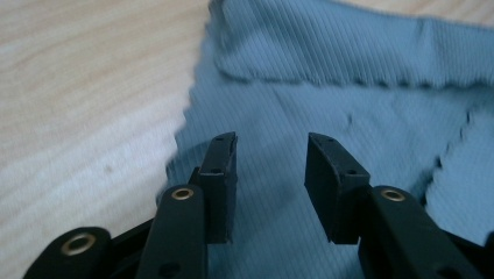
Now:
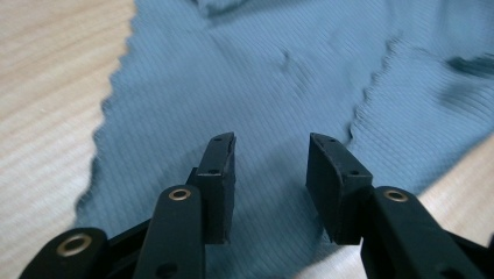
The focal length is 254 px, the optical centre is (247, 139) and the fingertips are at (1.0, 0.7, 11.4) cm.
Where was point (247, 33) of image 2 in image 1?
[311, 93]
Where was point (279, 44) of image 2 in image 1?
[342, 104]
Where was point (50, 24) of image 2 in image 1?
[114, 71]
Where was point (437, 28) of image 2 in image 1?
out of view
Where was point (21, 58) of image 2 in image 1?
[87, 109]
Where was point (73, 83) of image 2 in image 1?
[139, 137]
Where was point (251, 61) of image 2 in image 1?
[313, 121]
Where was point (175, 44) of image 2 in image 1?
[238, 98]
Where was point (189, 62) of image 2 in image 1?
[251, 118]
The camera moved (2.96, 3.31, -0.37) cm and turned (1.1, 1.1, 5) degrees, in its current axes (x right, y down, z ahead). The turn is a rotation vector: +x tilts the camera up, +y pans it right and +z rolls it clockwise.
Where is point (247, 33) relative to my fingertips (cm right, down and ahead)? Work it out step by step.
In image 1: (311, 93)
Lens distortion: small
Without the rotation = (311, 93) rotated by (-1.1, -1.1, -5) degrees = (302, 93)
Disparity in y = 93 - 33 = 60 px
Pixels from centre = 93 - 139 = -46 px
Depth = (focal length * move down - pixels from centre * move ahead) / disparity = (254 * 3.31 - (-46) * (-0.37)) / 60 = (840.74 - 17.02) / 60 = 823.72 / 60 = 13.7 cm
Right of the camera = (x - centre x) * depth / focal length = (247 - 247) * 13.7 / 254 = 0.0 cm
Down from the camera = (y - centre y) * depth / focal length = (33 - 139) * 13.7 / 254 = -5.7 cm
From the fingertips = (right, down, depth) - fingertips = (0.0, -5.7, 13.7) - (1.0, 0.7, 11.4) = (-1.0, -6.4, 2.3) cm
Between the fingers? no
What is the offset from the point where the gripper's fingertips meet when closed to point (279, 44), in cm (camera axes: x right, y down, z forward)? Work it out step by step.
In image 1: (342, 104)
Lens distortion: small
Without the rotation = (342, 104) rotated by (-1.1, -1.1, -5) degrees = (333, 101)
Disparity in y = 101 - 44 = 57 px
Pixels from centre = 101 - 139 = -38 px
Depth = (focal length * move down - pixels from centre * move ahead) / disparity = (254 * 3.31 - (-38) * (-0.37)) / 57 = (840.74 - 14.06) / 57 = 826.68 / 57 = 14.5 cm
Right of the camera = (x - centre x) * depth / focal length = (279 - 247) * 14.5 / 254 = 1.8 cm
Down from the camera = (y - centre y) * depth / focal length = (44 - 139) * 14.5 / 254 = -5.4 cm
From the fingertips = (right, down, depth) - fingertips = (1.8, -5.4, 14.5) - (1.0, 0.7, 11.4) = (0.8, -6.1, 3.1) cm
Between the fingers? no
